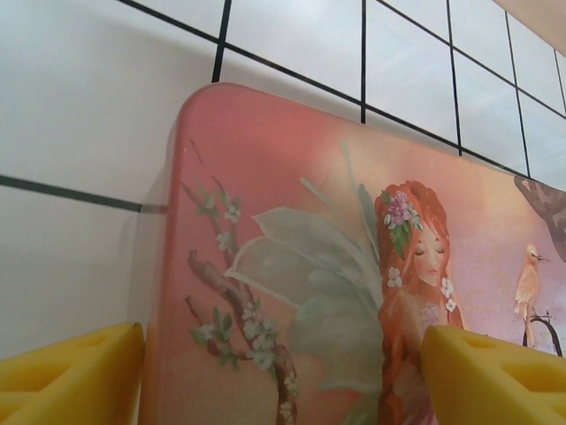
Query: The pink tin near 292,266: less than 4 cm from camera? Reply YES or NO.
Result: NO.
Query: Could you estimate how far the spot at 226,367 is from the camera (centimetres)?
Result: 7.1
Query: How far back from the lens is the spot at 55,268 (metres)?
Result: 0.131
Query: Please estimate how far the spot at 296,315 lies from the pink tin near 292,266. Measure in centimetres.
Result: 1.1
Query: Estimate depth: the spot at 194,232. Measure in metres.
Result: 0.074
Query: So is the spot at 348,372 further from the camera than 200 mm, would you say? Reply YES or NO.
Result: NO.
